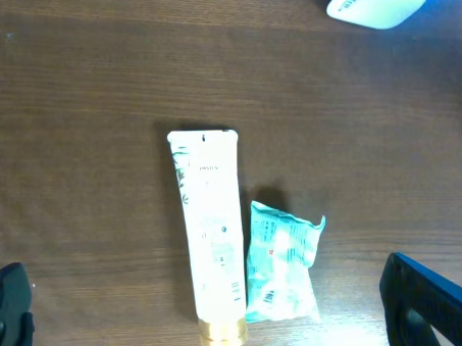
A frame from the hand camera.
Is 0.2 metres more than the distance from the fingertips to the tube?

No.

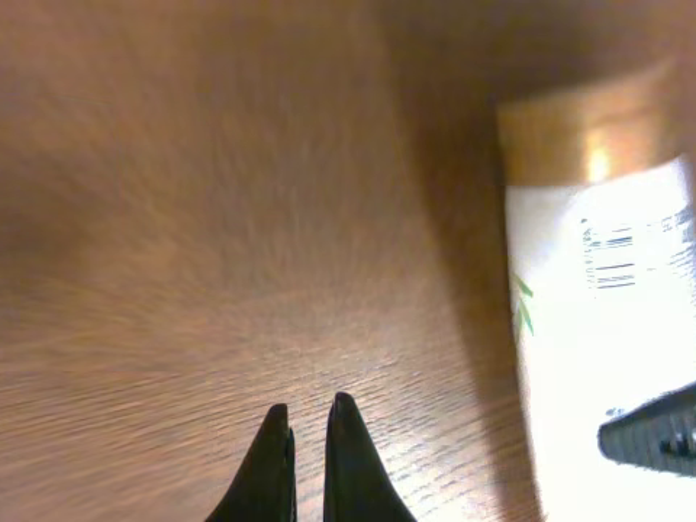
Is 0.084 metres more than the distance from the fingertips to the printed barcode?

No.

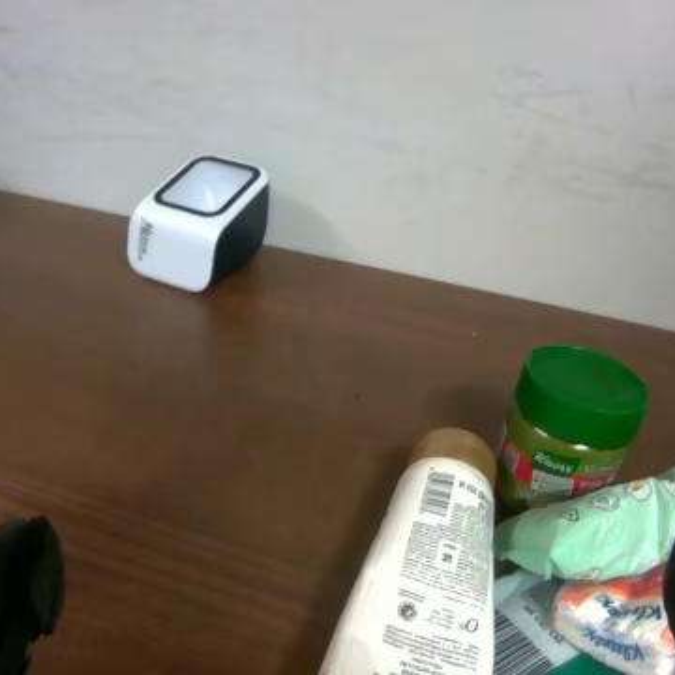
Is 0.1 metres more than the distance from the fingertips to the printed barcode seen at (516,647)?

No.

